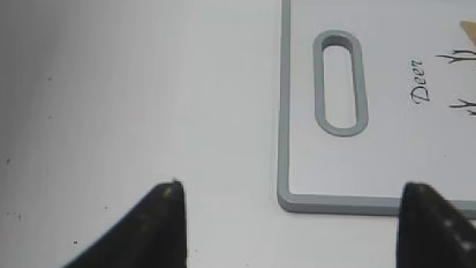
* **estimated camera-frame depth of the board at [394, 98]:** 44.6 centimetres
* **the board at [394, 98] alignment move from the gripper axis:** 8.6 centimetres right, then 10.2 centimetres down
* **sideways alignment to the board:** 8.6 centimetres right
